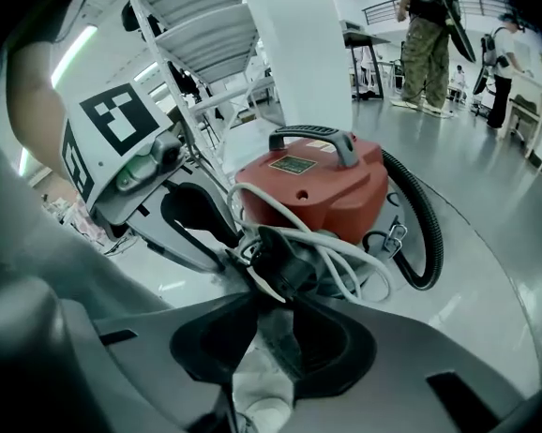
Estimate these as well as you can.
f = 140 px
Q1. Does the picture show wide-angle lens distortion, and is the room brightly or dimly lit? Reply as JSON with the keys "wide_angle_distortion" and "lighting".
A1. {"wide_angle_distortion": true, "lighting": "bright"}

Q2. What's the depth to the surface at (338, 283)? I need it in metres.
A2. 0.122 m

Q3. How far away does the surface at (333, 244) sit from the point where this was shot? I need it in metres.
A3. 0.117 m

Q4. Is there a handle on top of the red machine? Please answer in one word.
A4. Yes

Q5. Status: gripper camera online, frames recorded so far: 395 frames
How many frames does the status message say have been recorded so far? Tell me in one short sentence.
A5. The status message says 395 frames have been recorded so far.

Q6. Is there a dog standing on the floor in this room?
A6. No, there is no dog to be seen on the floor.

